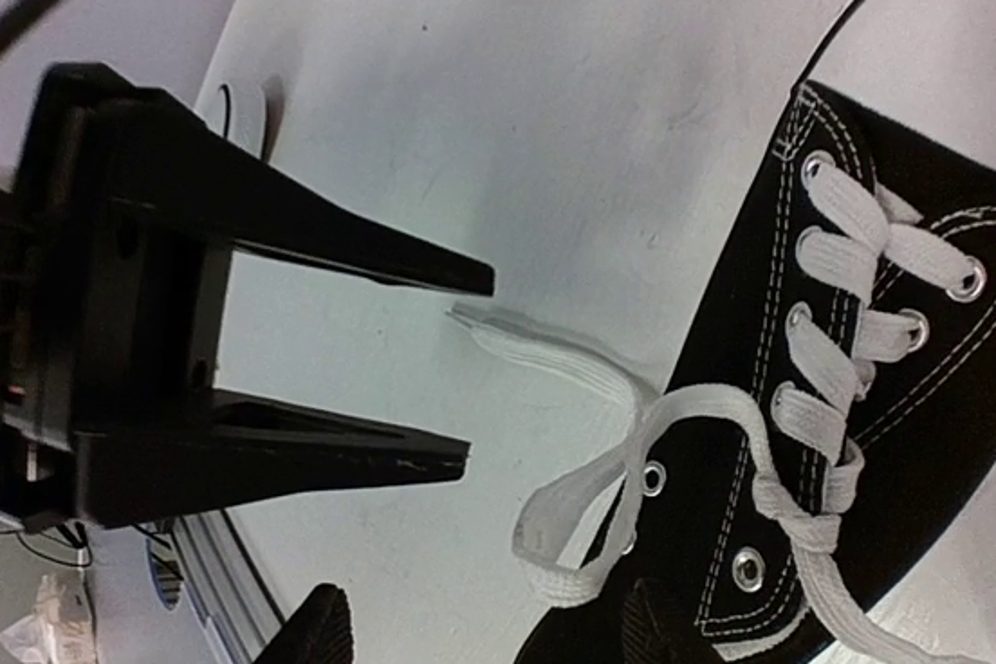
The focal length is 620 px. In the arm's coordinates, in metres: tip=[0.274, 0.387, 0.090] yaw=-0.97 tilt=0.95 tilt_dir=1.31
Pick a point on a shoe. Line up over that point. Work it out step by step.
Shoe: pixel (876, 343)
Where the gripper would land: (662, 545)
Gap right in the image ≈ 0.052 m
Gap up in the image ≈ 0.043 m
Image right, in the arm's axes = (cos(yaw), sin(yaw)) = (cos(-0.97), sin(-0.97)) = (0.565, -0.825)
Image up, in the arm's axes = (-sin(yaw), cos(yaw)) = (0.825, 0.565)
Move = gap right · image right + gap up · image up = 0.052 · (0.565, -0.825) + 0.043 · (0.825, 0.565) = (0.065, -0.019) m
New position = tip + move = (0.274, 0.387) + (0.065, -0.019) = (0.339, 0.368) m
Distance to move = √(0.065² + (-0.019)²) = 0.068 m
Lined up already (within 0.02 m)? 0.068 ≥ 0.02, so no
